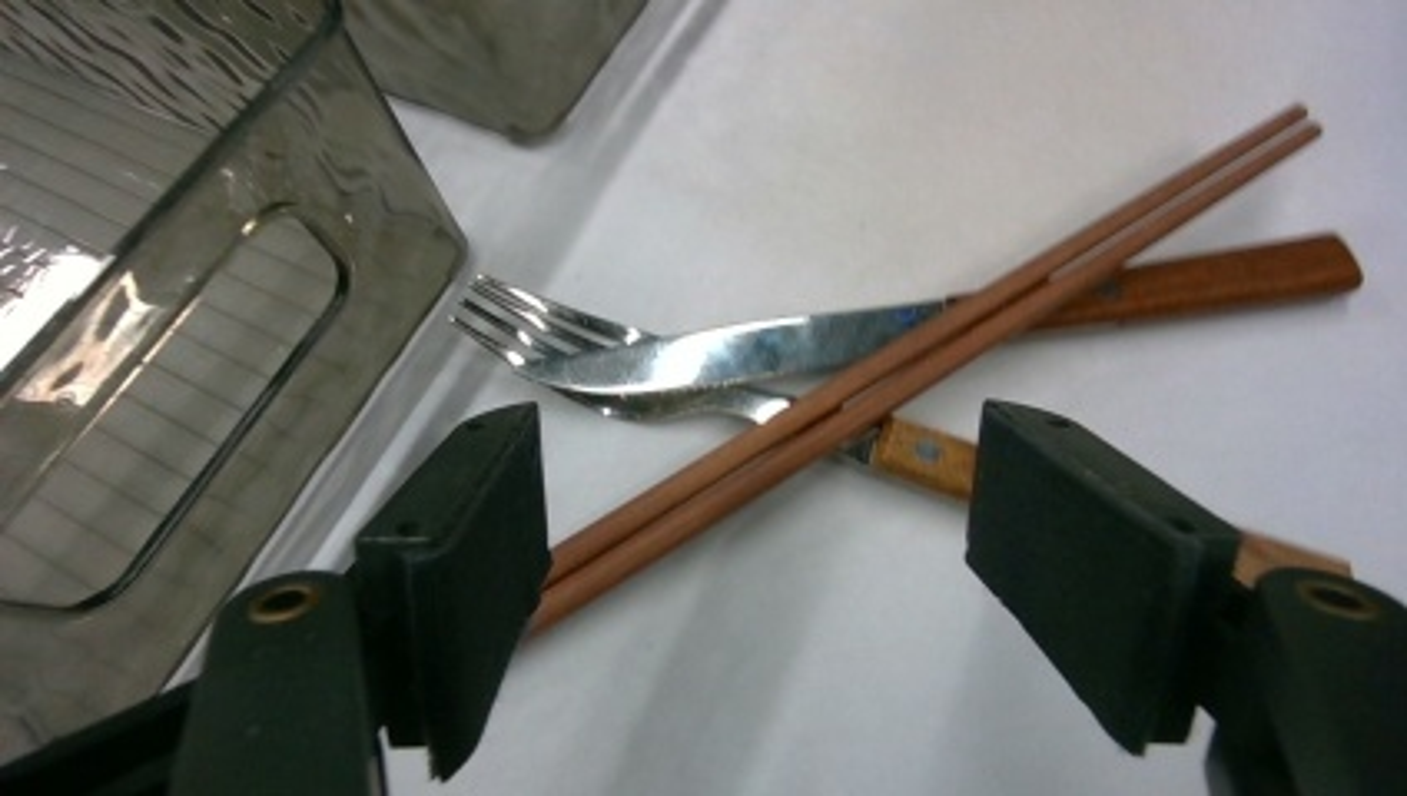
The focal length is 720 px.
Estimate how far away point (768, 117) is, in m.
0.21
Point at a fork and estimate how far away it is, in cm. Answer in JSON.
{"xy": [516, 323], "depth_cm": 18.5}
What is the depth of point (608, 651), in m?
0.16
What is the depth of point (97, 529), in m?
0.17
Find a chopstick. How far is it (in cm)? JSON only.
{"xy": [628, 538], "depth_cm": 16.2}
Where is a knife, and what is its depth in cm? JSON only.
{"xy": [1292, 270], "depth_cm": 17.2}
